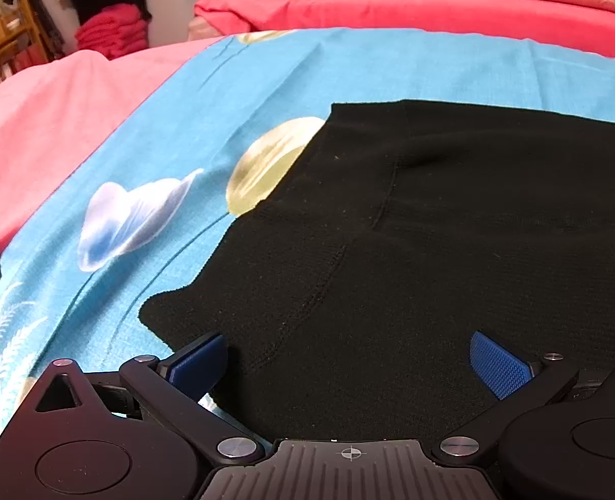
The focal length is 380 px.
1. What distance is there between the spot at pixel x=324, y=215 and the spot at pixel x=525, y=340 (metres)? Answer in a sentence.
A straight line from the spot at pixel x=324, y=215 to the spot at pixel x=525, y=340 would be 0.125 metres long.
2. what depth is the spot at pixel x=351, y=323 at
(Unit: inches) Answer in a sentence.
The range from the camera to the spot at pixel x=351, y=323 is 6.2 inches.
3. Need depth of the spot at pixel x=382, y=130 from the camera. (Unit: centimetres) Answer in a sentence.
From the viewpoint of this photo, the spot at pixel x=382, y=130 is 28.5 centimetres away.
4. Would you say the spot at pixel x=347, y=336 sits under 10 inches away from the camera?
yes
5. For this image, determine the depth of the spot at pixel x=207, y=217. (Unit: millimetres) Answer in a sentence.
The spot at pixel x=207, y=217 has a depth from the camera of 245 millimetres.
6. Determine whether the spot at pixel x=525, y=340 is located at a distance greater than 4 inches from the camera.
yes
